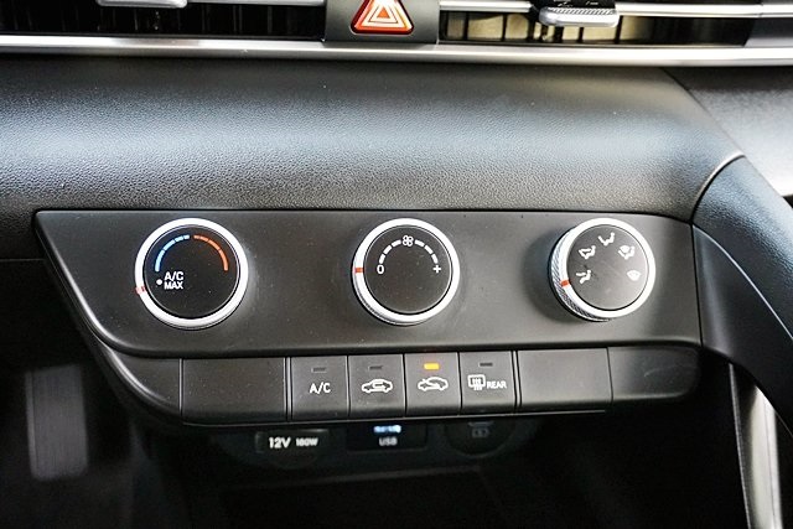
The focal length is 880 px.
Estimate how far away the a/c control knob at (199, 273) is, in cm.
36.2
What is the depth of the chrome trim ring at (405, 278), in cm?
37.7
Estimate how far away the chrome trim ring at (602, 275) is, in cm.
39.1
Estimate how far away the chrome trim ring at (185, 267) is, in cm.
36.2
